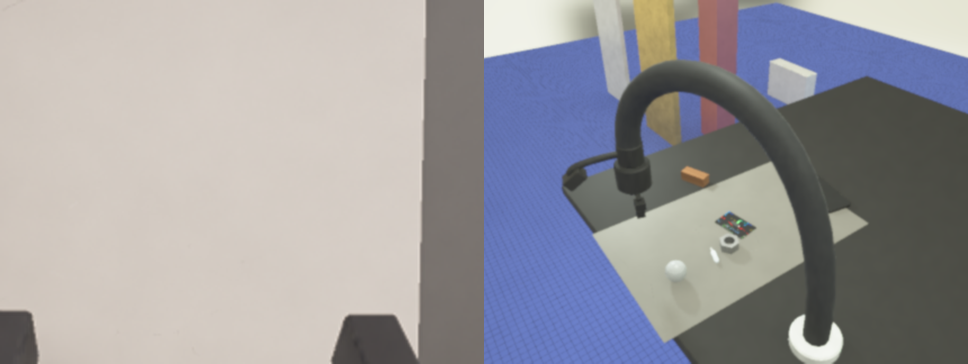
From this vantage point, how far off is the spot at column 254, row 206?
Answer: 24.5 cm
From this vantage point, how far off is the spot at column 6, row 61?
Answer: 19.5 cm
From this vantage point, how far off is the spot at column 91, row 178?
Answer: 22.6 cm
From this vantage point, how far off is the spot at column 242, row 346?
Answer: 29.4 cm
From this vantage point, how far off is the spot at column 117, row 249?
Answer: 24.9 cm
